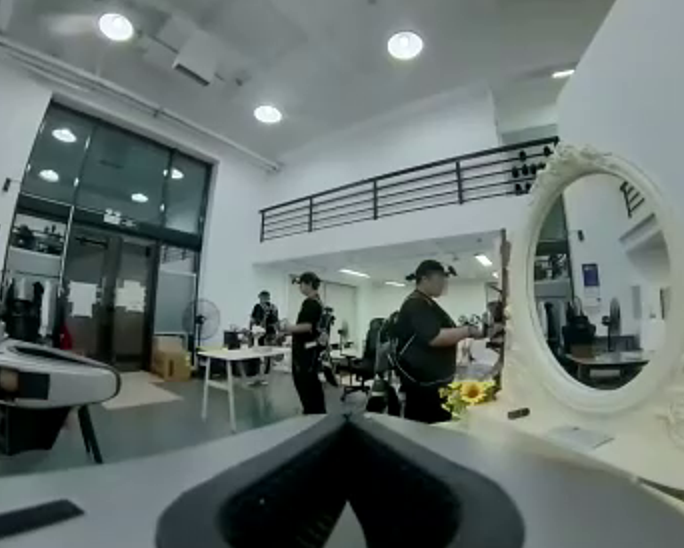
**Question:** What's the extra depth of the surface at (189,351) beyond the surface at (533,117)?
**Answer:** 1.01 metres

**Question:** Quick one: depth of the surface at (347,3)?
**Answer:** 3.46 metres

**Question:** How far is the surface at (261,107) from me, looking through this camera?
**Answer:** 5.14 metres

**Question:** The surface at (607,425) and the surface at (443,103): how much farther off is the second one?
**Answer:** 4.30 metres

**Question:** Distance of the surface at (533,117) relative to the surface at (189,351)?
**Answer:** 7.36 metres

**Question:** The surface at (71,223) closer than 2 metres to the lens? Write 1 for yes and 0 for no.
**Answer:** 0

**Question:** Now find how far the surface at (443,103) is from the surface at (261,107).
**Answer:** 3.35 metres

